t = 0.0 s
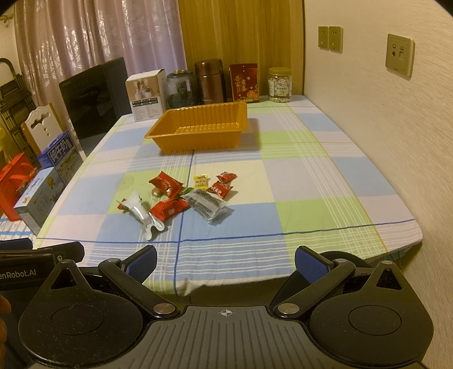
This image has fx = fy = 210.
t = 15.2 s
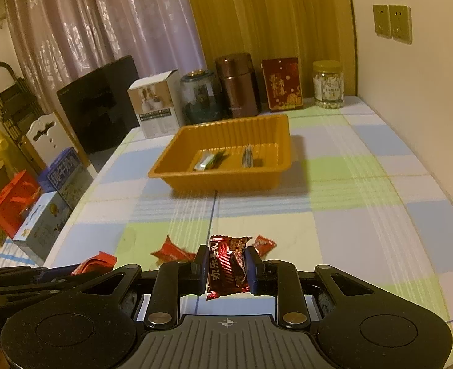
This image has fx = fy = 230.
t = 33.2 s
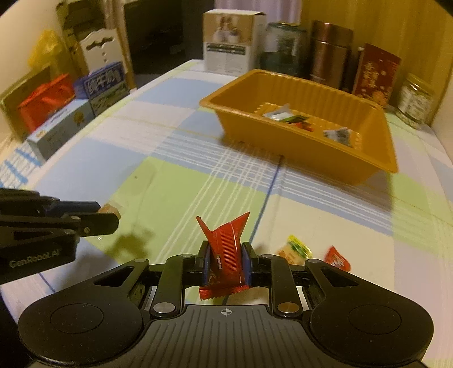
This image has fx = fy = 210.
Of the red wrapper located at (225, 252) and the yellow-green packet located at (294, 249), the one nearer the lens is the red wrapper.
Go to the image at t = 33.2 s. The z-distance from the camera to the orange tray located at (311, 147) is 24.0 centimetres.
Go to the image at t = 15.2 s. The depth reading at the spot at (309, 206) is 37.3 centimetres.
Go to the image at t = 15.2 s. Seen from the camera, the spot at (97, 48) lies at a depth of 130.0 centimetres.
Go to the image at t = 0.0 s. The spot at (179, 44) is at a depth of 129.7 centimetres.
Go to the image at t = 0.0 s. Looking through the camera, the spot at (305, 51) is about 71.8 centimetres away.
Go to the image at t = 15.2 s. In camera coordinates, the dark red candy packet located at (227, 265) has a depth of 12.9 centimetres.
